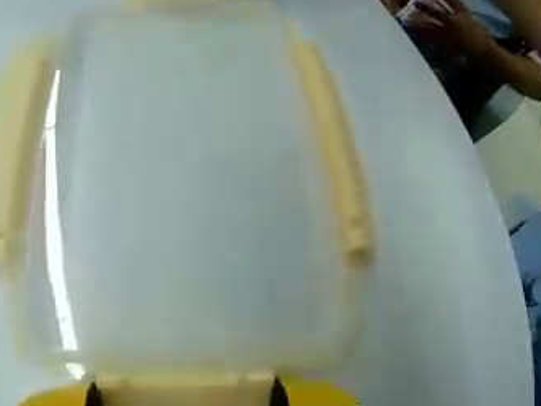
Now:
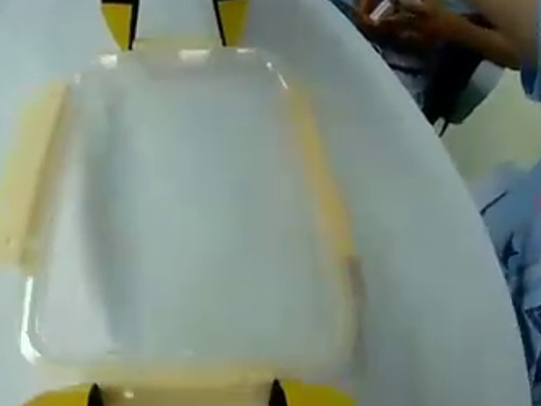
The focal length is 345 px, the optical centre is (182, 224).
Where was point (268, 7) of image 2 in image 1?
out of view
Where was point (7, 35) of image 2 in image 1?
out of view
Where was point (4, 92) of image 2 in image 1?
out of view
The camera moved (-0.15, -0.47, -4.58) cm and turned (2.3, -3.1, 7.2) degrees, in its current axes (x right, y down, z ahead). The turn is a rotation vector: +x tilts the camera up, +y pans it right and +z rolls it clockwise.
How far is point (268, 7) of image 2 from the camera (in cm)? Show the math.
In image 1: out of view, so can't triangulate
Depth by eye ≈ 28.3 cm
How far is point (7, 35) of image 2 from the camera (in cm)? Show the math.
In image 1: out of view, so can't triangulate
Depth by eye ≈ 31.9 cm
